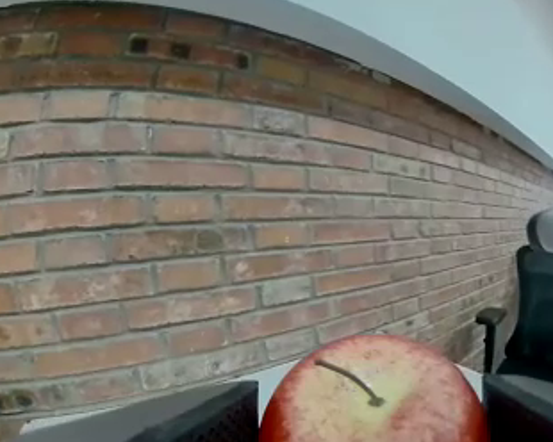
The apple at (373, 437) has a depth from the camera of 61 millimeters.
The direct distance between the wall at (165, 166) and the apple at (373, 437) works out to 485 millimeters.
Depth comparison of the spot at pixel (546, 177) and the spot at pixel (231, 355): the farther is the spot at pixel (546, 177).
